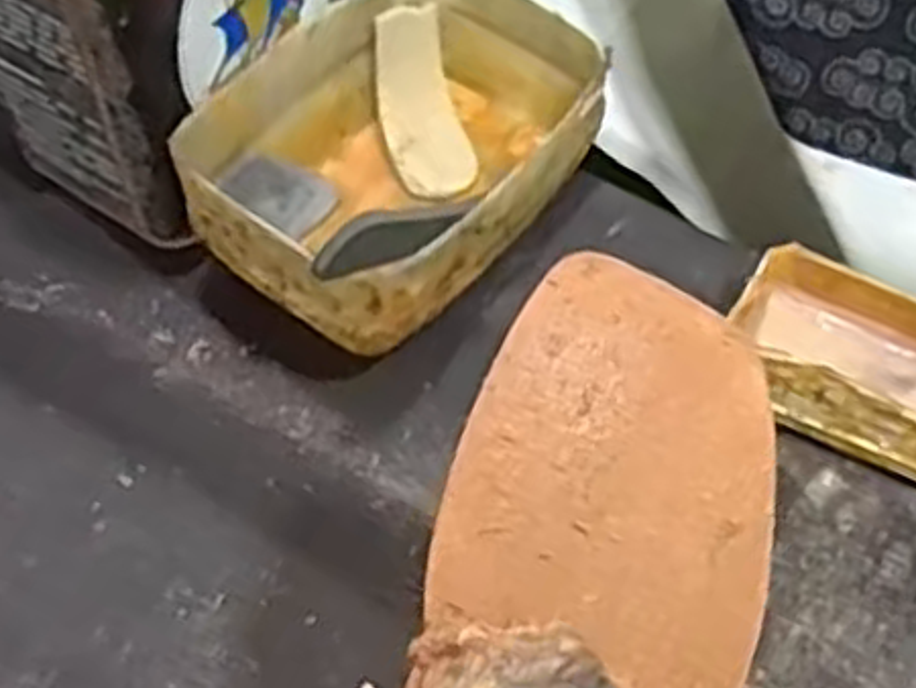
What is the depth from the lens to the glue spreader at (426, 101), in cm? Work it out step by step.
Edge pixels: (392, 6), (446, 201)
Physical size parallel to the image plane ≈ 9.6 cm
Size in pixels = sqrt((446 - 392)^2 + (201 - 6)^2) = 202 px
Focal length ≈ 1310 px
Distance = focal length * physical size / size in pixels = 1310 * 9.6 / 202 = 62.3 cm
